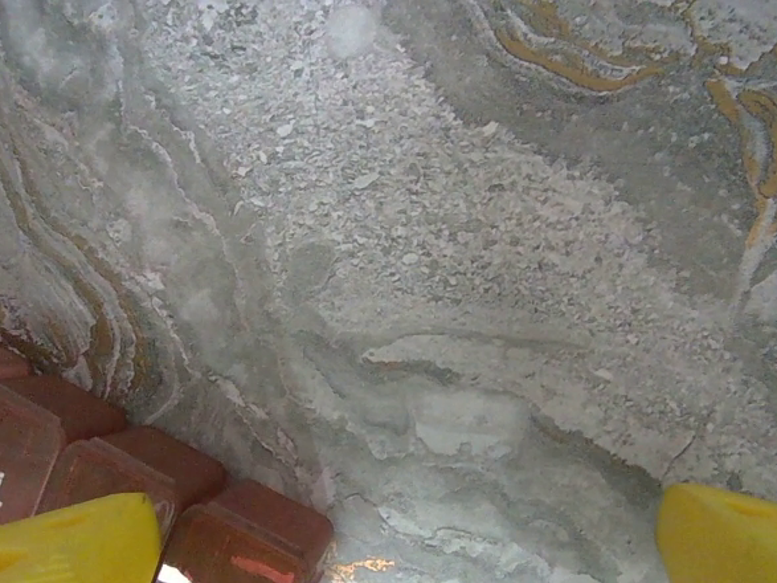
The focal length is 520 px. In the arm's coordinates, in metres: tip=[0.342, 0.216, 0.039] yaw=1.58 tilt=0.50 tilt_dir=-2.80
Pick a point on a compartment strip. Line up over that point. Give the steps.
Compartment strip: pixel (229, 558)
Going straight down, the gripper lands at: (425, 479)
Offset right in the image ≈ -0.035 m
Offset up in the image ≈ -0.010 m
Image right, in the arm's axes = (cos(yaw), sin(yaw)) = (cos(1.58), sin(1.58)) = (-0.009, 1.000)
Image up, in the arm's axes = (-sin(yaw), cos(yaw)) = (-1.000, -0.009)
Move = offset right × image right + offset up × image up = -0.035 × (-0.009, 1.000) + (-0.010) × (-1.000, -0.009) = (0.010, -0.035) m
New position = tip + move = (0.342, 0.216) + (0.010, -0.035) = (0.352, 0.181) m
Length of the move = √(0.010² + (-0.035)²) = 0.036 m
Lined up already (within 0.02 m)? 0.036 ≥ 0.02, so no
